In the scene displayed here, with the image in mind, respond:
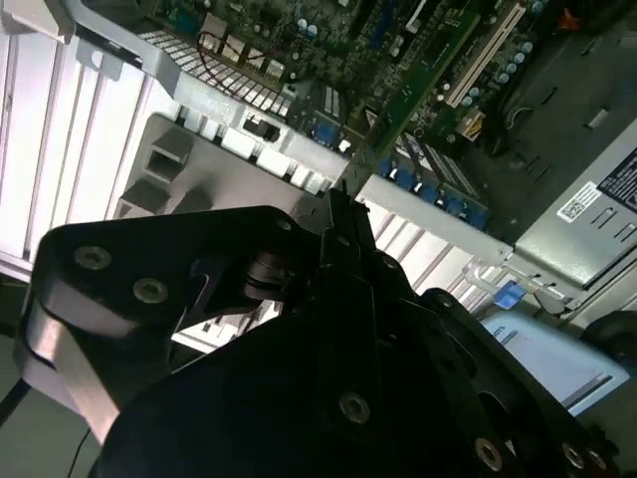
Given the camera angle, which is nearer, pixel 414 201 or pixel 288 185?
pixel 414 201

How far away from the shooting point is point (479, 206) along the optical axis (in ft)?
0.92

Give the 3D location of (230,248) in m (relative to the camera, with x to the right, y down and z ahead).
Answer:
(-0.021, 0.003, 0.098)

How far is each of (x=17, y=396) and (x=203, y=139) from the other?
4.293 ft

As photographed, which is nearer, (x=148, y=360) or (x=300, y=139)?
(x=148, y=360)

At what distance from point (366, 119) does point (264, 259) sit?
22.7 centimetres

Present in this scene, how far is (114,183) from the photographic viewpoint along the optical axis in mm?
428

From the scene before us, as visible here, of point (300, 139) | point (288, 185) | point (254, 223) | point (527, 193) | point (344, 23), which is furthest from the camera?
point (288, 185)

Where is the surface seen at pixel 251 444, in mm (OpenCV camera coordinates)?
(-10, 32, 59)

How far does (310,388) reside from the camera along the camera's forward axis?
2.79 inches

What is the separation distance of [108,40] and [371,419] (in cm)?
23.5

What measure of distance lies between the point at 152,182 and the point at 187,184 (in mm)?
37

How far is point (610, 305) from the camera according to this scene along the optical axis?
18.93 inches

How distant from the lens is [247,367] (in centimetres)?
7.1

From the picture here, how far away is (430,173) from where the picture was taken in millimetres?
285

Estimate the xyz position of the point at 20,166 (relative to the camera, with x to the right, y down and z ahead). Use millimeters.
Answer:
(-321, -75, 422)

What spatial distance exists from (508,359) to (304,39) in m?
0.30

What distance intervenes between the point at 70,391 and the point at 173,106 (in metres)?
0.36

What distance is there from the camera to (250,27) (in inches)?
12.81

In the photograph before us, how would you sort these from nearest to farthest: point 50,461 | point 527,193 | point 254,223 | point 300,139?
point 254,223 → point 300,139 → point 527,193 → point 50,461

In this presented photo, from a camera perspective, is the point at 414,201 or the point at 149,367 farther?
the point at 414,201

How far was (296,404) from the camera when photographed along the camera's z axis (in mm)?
68

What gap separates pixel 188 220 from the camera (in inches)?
3.84
